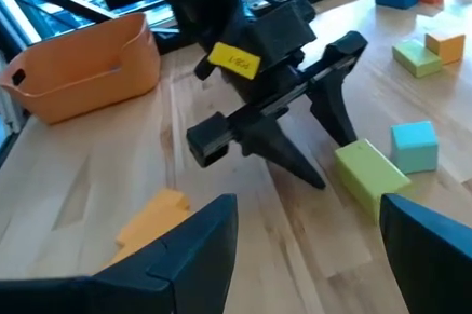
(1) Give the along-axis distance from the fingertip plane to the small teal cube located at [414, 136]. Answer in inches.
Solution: The along-axis distance from the fingertips to the small teal cube located at [414, 136] works out to 6.3 inches.
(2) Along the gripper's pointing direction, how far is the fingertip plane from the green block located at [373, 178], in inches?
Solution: The forward offset of the green block located at [373, 178] from the gripper's fingertips along the tool axis is 5.1 inches.
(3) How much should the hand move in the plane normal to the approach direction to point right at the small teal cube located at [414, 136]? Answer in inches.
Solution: The sideways and vertical offset from the gripper's axis to the small teal cube located at [414, 136] is 3.7 inches to the right and 1.2 inches down.
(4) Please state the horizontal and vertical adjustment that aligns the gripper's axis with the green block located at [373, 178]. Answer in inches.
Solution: To center the green block located at [373, 178] on the tool axis, the gripper moves 2.2 inches to the right and 2.1 inches down.
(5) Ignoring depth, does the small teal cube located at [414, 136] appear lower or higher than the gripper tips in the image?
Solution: In the image, the small teal cube located at [414, 136] appears higher than the gripper tips.
